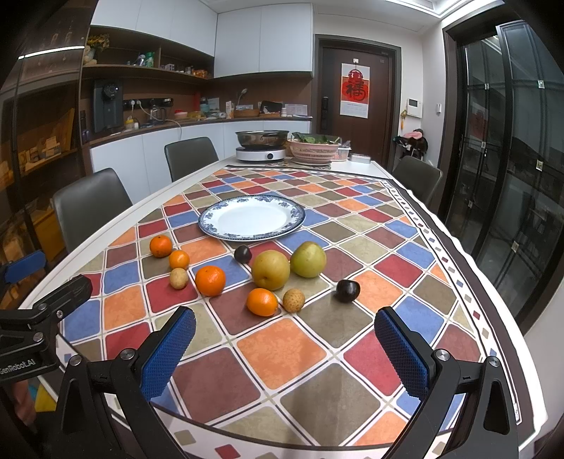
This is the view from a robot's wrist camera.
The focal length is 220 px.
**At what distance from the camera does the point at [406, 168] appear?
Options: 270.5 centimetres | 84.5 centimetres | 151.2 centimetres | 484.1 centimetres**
84.5 centimetres

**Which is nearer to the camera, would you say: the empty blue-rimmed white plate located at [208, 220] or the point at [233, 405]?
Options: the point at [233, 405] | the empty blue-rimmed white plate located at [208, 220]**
the point at [233, 405]

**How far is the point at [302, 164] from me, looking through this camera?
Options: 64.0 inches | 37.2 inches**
37.2 inches

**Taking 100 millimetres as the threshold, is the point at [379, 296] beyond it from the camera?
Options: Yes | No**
Yes

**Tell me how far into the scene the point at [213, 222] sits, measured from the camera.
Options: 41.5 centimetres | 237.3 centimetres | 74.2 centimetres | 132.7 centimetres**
41.5 centimetres

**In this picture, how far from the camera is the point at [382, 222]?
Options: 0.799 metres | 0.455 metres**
0.455 metres

